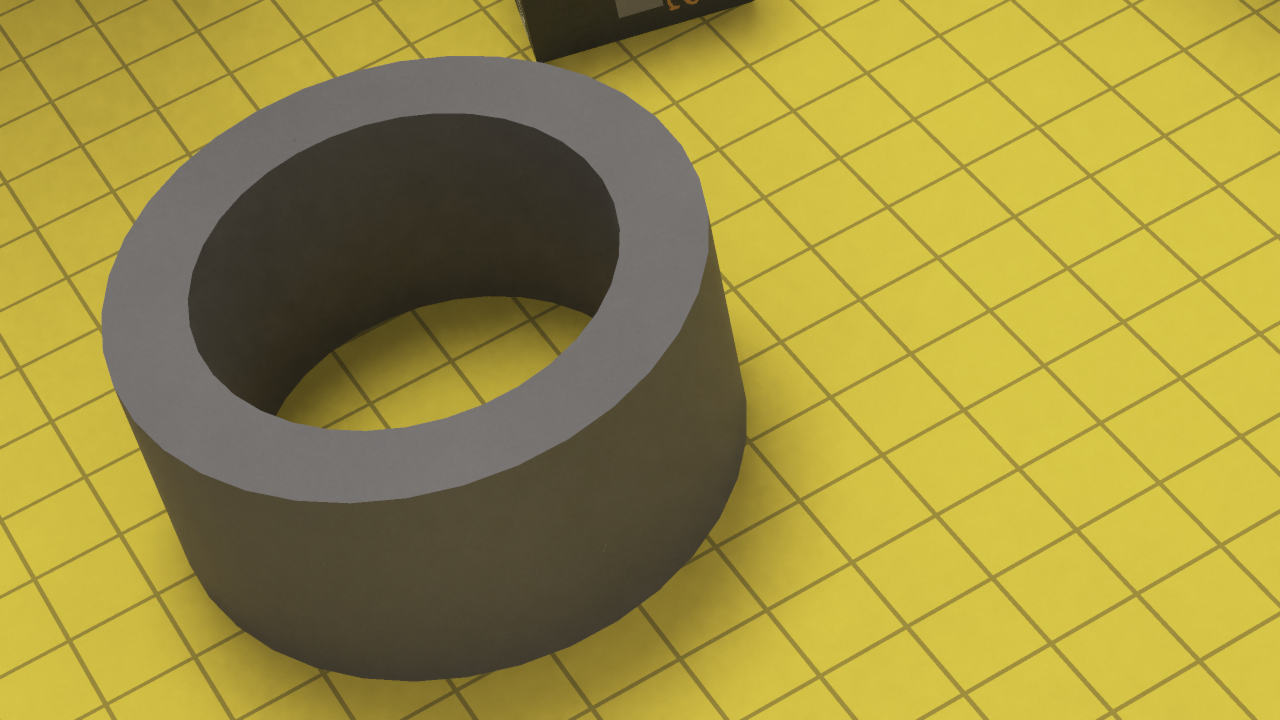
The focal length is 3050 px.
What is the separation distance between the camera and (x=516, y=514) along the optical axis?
1.628 feet

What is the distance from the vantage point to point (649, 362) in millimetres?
499

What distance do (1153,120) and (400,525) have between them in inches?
7.19

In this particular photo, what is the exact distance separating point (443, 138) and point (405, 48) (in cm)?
8.9

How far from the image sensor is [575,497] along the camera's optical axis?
1.641 ft

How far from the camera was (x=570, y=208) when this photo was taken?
55.3 centimetres

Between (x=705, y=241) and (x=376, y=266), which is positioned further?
(x=376, y=266)

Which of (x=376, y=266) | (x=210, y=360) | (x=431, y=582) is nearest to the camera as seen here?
(x=431, y=582)

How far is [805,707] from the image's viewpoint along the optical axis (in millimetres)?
507

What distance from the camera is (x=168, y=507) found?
531 millimetres

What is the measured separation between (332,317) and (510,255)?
0.036 meters

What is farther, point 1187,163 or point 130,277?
point 1187,163

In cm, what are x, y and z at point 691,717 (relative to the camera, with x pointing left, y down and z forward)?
(-0.9, 6.0, 50.9)

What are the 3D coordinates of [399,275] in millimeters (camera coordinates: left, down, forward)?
(46, -16, 578)

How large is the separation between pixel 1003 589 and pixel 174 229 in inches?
6.25

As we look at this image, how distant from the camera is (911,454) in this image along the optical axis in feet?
1.773

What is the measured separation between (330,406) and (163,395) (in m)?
0.063

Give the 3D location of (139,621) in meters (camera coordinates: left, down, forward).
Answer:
(0.089, 0.047, 0.543)

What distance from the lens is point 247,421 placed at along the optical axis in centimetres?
50.5

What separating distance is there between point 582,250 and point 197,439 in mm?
91

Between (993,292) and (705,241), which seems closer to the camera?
(705,241)

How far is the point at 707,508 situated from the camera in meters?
0.532

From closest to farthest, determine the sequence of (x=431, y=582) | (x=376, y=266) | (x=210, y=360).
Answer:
1. (x=431, y=582)
2. (x=210, y=360)
3. (x=376, y=266)
